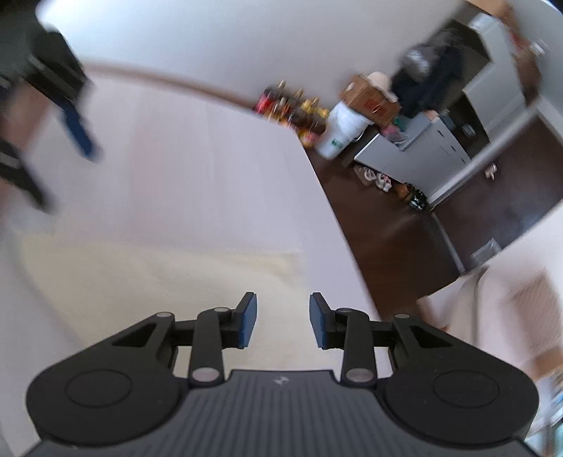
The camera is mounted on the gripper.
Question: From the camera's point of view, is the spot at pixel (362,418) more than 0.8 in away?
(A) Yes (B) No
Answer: A

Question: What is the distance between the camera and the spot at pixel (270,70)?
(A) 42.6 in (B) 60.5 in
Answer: B

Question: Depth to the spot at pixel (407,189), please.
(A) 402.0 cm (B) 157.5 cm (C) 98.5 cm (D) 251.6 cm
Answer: D

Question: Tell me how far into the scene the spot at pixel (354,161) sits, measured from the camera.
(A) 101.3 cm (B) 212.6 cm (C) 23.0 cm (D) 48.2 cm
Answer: B

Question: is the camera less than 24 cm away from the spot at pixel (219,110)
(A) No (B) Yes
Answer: A

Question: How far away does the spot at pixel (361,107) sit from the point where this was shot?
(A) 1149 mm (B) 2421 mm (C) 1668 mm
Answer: C

